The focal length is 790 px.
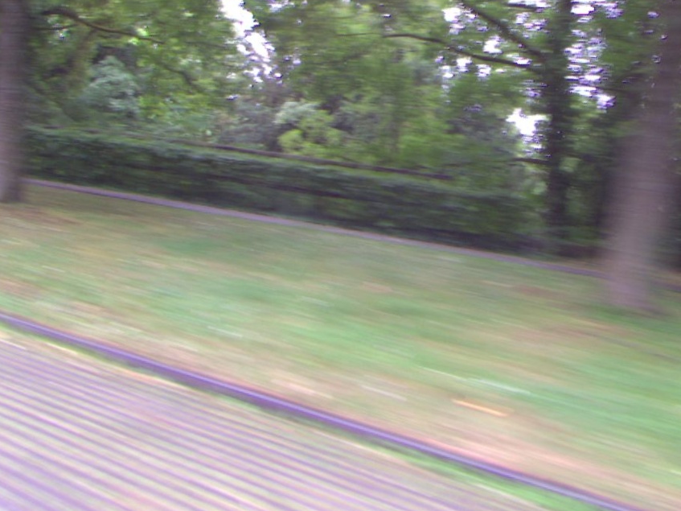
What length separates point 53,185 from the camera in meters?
14.0

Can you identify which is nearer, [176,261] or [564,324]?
[564,324]

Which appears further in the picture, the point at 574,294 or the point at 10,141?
the point at 10,141

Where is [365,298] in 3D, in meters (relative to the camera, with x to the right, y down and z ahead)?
(0.23, 0.37, 7.27)

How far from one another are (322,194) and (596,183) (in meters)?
9.46

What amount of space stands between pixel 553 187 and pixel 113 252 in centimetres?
1290

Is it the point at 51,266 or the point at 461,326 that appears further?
the point at 51,266

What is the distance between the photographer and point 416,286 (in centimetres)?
801

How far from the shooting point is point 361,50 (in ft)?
72.8

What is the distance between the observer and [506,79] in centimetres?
2274

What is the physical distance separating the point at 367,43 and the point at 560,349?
16910mm

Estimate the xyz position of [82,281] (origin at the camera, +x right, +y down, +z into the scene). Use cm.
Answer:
(-228, 21, 714)

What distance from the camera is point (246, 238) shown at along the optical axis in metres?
9.81

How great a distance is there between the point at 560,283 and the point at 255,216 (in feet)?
19.0

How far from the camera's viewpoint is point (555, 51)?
60.8 ft

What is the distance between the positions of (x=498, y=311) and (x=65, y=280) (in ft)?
12.7

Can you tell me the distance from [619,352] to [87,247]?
17.7ft

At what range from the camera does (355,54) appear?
22196 mm

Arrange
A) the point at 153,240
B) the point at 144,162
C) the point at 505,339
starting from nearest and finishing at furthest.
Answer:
the point at 505,339 → the point at 153,240 → the point at 144,162

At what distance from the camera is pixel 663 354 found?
6.22 meters

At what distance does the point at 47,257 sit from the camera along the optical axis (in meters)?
7.93

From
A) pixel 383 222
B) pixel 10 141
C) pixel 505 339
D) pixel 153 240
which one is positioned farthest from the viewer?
pixel 383 222

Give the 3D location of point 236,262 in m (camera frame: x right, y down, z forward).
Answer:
(-1.07, 0.06, 8.33)
